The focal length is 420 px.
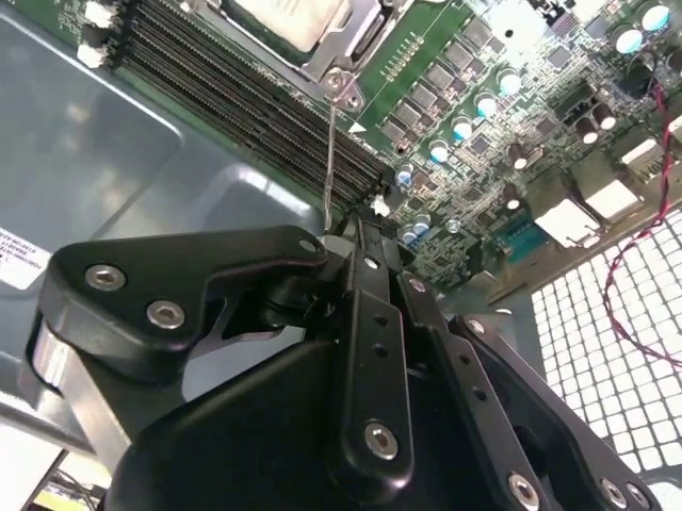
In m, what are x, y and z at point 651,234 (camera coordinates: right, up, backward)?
(0.121, 0.007, -0.162)

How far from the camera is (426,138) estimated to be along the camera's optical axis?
198 mm

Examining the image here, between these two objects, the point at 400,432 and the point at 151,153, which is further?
the point at 151,153

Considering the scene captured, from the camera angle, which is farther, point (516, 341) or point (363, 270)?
point (516, 341)

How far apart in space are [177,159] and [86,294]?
6.00 inches

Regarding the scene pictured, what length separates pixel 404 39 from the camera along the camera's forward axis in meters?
0.172

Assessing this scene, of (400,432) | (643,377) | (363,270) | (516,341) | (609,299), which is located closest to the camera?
(400,432)

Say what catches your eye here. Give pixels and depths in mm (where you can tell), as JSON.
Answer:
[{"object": "perforated grille", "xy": [597, 331], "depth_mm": 159}, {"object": "cpu cover", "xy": [357, 45], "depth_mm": 172}, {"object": "thin wire locking lever", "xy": [331, 149]}]

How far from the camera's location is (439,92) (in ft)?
0.585

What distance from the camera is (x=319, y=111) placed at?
0.198 m

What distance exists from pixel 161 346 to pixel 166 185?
0.143 m

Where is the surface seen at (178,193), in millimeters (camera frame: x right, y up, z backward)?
(-73, 27, -192)

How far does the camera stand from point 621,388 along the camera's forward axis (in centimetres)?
13.9

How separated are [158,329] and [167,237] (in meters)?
0.025

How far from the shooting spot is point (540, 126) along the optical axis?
183 millimetres

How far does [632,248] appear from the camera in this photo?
16.6 cm

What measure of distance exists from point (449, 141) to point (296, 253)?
123 mm

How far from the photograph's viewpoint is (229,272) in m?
0.087
